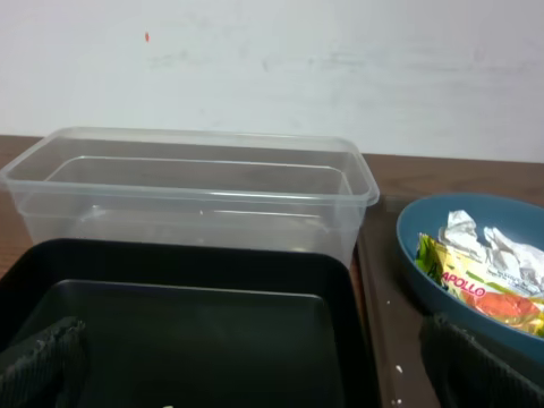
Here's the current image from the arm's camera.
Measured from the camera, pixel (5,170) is 12 inches away.
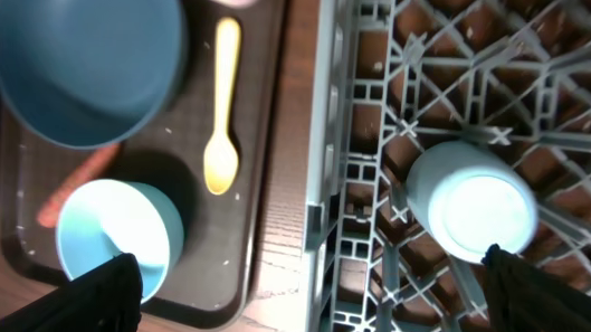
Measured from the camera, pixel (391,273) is 10 inches away.
